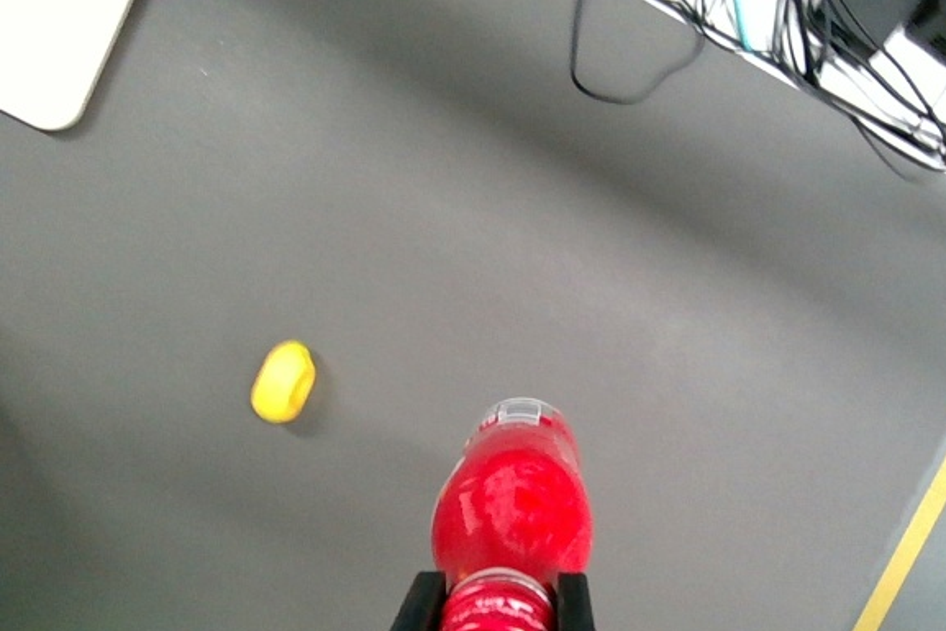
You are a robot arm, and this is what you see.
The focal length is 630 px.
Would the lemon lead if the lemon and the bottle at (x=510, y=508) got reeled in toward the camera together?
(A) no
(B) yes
A
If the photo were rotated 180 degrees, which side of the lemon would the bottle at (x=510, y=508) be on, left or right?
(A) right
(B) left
B
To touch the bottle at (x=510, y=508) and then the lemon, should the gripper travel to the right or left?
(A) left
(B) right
A
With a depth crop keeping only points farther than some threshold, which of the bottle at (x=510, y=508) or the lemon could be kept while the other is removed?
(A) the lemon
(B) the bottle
A
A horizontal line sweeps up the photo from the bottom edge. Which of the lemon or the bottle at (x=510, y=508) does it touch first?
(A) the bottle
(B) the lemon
A
